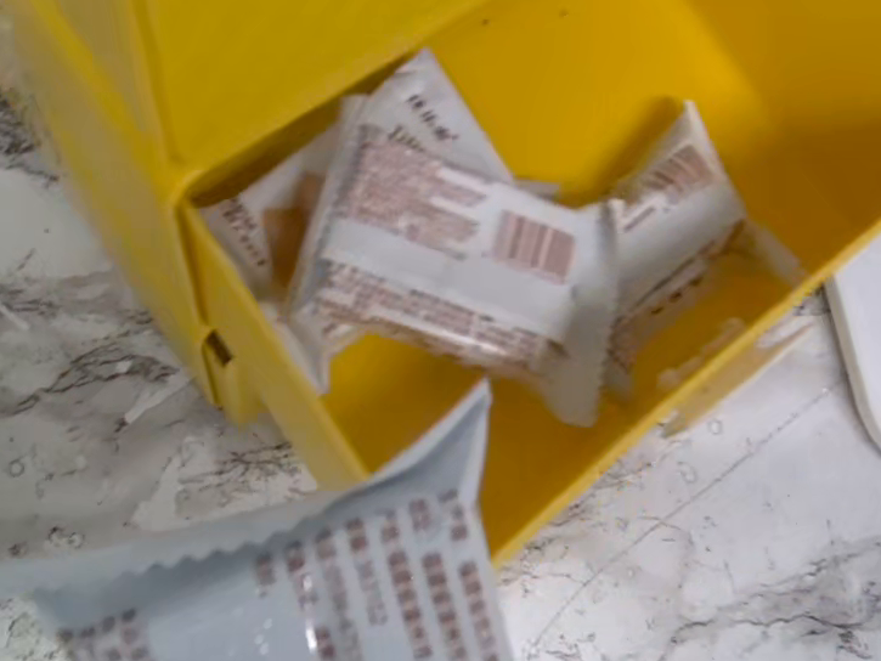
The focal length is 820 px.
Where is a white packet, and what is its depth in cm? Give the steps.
Position in the image: (676, 207)
Edges: (611, 219), (702, 282)
Apparent span = √((702 - 611)² + (282 - 219)²) = 111 px
Physical span ≈ 3.1 cm
Distance from the camera = focal length × physical span / apparent span = 820 × 3.1 / 111 = 22.9 cm
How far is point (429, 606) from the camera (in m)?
0.070
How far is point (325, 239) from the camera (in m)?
0.188
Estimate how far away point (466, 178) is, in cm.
19.5
